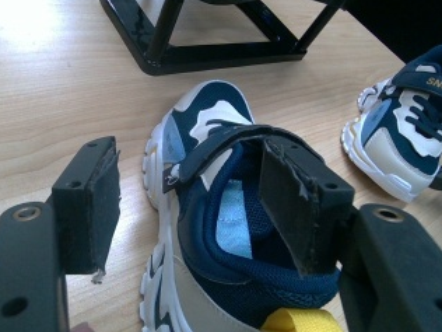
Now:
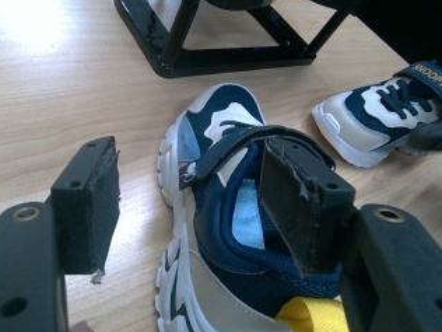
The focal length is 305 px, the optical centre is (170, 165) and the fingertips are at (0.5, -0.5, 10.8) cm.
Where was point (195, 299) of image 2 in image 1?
[179, 307]
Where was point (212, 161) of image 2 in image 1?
[196, 163]
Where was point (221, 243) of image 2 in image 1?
[204, 250]
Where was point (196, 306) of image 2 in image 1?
[180, 315]
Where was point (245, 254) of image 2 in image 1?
[228, 262]
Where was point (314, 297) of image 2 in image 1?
[299, 308]
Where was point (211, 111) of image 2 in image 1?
[198, 109]
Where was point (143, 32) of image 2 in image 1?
[128, 28]
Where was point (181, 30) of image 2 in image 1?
[166, 25]
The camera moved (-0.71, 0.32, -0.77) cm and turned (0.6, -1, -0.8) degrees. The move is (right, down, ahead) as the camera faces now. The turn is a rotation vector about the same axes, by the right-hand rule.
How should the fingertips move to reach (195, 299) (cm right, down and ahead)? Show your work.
Same point in image 1: (179, 307)
Lens distortion: small
Corrected for the turn = (179, 307) rotated by (-0.6, 1, 0.8) degrees = (182, 311)
Disparity in x = 182 - 195 = -13 px
Pixels from centre = 182 - 170 = 12 px
Depth = (focal length * move right - pixels from centre * move ahead) / disparity = (305 * (-0.71) - 12 * (-0.77)) / (-13) = (-216.55 - (-9.24)) / (-13) = -207.31 / (-13) = 15.9 cm
Right of the camera = (x - centre x) * depth / focal length = (195 - 170) * 15.9 / 305 = 1.3 cm
Down from the camera = (y - centre y) * depth / focal length = (299 - 165) * 15.9 / 305 = 7.0 cm
Offset = (right, down, depth) - fingertips = (1.3, 7.0, 15.9) - (0.5, -0.5, 10.8) = (0.8, 7.5, 5.1) cm
If I closed now, would that point be between the fingertips? no
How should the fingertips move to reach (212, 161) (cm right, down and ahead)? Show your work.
Same point in image 1: (196, 163)
Lens distortion: small
Corrected for the turn = (196, 163) rotated by (-0.6, 1, 0.8) degrees = (201, 167)
Disparity in x = 201 - 212 = -11 px
Pixels from centre = 201 - 170 = 31 px
Depth = (focal length * move right - pixels from centre * move ahead) / disparity = (305 * (-0.71) - 31 * (-0.77)) / (-11) = (-216.55 - (-23.87)) / (-11) = -192.68 / (-11) = 17.5 cm
Right of the camera = (x - centre x) * depth / focal length = (212 - 170) * 17.5 / 305 = 2.4 cm
Down from the camera = (y - centre y) * depth / focal length = (161 - 165) * 17.5 / 305 = -0.2 cm
Offset = (right, down, depth) - fingertips = (2.4, -0.2, 17.5) - (0.5, -0.5, 10.8) = (1.9, 0.3, 6.7) cm
If I closed now, would that point be between the fingertips? no
